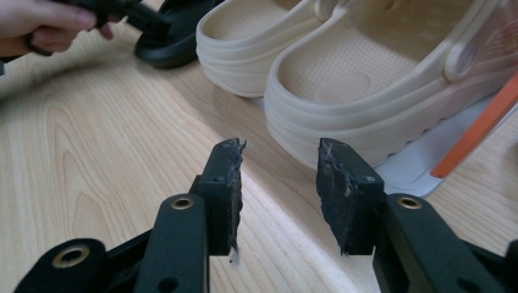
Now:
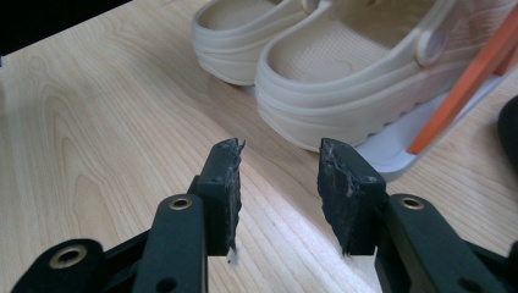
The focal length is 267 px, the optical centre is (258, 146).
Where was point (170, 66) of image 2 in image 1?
[174, 74]
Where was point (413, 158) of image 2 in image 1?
[439, 181]
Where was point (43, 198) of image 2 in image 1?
[42, 218]
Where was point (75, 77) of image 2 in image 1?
[77, 86]
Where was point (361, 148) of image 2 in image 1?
[379, 169]
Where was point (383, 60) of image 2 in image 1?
[407, 77]
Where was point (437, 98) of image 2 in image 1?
[463, 112]
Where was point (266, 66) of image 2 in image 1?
[276, 81]
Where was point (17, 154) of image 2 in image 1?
[18, 169]
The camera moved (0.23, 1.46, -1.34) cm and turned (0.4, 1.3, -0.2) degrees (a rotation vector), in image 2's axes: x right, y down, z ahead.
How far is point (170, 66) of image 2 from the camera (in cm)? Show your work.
Match in image 1: (174, 74)
Lens distortion: small
With the camera's turn undone = (174, 74) rotated by (-0.4, -1.3, 0.2) degrees = (168, 75)
Parallax in y = 75 - 66 = 9 px, too small to triangulate
Depth by eye ≈ 30.2 cm
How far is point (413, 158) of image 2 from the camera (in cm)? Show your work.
Match in image 1: (439, 181)
Lens distortion: small
With the camera's turn undone = (439, 181) rotated by (-0.4, -1.3, 0.2) degrees = (430, 183)
Parallax in y = 183 - 158 = 25 px
Pixels from centre = 183 - 146 = 37 px
Depth = (focal length · move down - pixels from centre · move ahead) / parallax = (267 · 1.46 - 37 · (-1.34)) / 25 = (389.82 - (-49.58)) / 25 = 439.4 / 25 = 17.6 cm
